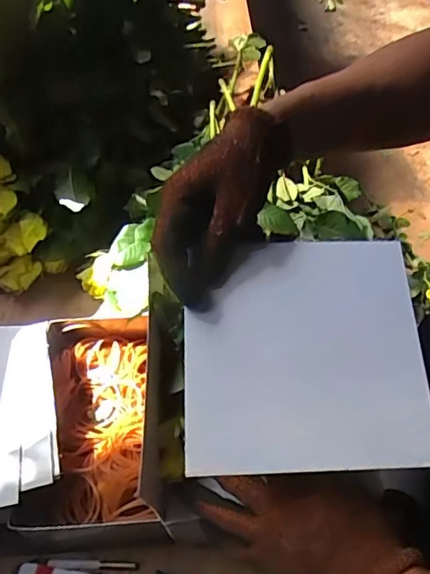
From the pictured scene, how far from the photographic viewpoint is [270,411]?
12.70 inches

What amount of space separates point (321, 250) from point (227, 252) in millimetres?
70

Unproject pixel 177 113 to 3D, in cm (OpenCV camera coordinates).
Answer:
(-5.8, -27.0, 80.0)

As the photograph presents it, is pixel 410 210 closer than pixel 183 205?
No

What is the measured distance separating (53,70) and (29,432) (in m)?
0.478

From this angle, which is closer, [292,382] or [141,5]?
[292,382]

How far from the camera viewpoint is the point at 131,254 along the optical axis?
0.637 meters

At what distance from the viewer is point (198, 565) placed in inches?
19.29

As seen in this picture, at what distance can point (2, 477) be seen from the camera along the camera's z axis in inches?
17.07

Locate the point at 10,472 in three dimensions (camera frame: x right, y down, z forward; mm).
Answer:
(-172, 156, 436)

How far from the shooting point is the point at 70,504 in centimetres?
46.1

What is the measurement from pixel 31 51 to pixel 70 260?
0.881 ft

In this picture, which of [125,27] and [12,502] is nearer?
[12,502]

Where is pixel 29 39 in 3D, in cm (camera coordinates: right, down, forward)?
(-23.2, -31.0, 65.1)

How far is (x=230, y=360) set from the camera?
1.094 feet

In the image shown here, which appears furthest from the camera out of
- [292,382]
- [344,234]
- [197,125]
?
[197,125]

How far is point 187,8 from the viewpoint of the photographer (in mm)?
925

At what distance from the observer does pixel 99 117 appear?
2.374ft

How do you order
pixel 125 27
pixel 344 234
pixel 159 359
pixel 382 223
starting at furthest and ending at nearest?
pixel 382 223
pixel 125 27
pixel 344 234
pixel 159 359

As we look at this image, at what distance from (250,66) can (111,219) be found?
47.9cm

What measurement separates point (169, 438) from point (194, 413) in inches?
3.56

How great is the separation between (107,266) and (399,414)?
420 mm

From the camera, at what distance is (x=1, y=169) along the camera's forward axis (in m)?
0.618
